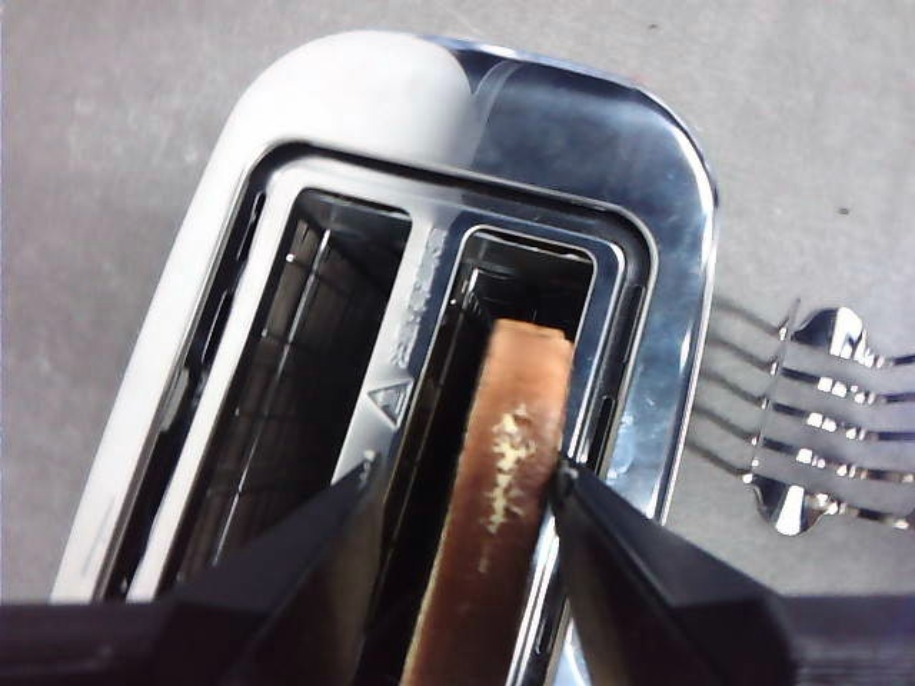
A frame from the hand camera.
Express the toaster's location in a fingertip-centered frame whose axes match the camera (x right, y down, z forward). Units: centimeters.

(-1.5, -9.9, 6.0)

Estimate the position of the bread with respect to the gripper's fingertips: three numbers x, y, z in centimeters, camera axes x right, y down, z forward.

(0.6, -0.2, -1.0)

